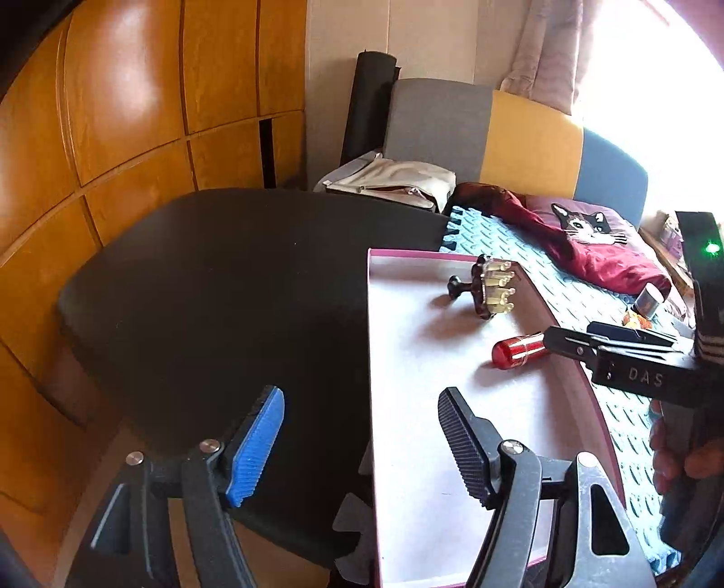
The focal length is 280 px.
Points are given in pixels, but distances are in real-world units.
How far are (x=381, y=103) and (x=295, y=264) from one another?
0.972 m

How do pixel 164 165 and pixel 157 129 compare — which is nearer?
pixel 157 129

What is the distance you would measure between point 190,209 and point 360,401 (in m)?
0.601

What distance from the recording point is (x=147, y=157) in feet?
1.648

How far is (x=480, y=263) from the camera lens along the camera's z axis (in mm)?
239

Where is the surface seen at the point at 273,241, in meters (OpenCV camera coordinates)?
(-0.131, -0.113, 0.395)

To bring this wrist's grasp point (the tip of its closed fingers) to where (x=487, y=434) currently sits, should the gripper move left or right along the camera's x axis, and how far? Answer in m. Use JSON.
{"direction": "right", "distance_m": 0.042}

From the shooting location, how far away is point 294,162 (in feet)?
3.949

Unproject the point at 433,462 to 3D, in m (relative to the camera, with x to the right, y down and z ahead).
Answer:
(0.050, 0.099, 0.165)

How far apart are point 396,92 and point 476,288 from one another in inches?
39.76

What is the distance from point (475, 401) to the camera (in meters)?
0.199

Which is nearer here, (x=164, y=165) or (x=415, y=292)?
(x=415, y=292)

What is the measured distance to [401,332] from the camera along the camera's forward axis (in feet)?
0.814

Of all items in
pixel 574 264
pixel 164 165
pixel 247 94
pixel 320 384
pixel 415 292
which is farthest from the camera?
pixel 247 94

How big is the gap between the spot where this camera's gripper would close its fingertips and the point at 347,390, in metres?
0.091

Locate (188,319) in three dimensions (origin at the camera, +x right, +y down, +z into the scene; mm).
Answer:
(-196, 4, 275)

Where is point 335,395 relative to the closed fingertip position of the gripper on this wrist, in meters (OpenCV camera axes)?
(-0.019, 0.028, 0.084)

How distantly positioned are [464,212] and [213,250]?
0.439m

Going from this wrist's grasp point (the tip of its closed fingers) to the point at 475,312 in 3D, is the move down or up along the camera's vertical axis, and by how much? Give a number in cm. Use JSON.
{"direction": "up", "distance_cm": 3.9}

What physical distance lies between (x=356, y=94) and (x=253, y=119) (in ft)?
1.428

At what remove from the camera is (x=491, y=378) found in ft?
0.701

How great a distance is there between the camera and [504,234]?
0.423 m

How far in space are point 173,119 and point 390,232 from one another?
2.470ft

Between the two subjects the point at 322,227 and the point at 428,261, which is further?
the point at 322,227

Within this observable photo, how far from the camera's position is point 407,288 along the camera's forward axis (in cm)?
29.1

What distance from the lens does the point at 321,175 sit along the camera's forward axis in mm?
1362

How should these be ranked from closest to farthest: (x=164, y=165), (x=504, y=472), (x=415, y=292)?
(x=504, y=472), (x=415, y=292), (x=164, y=165)
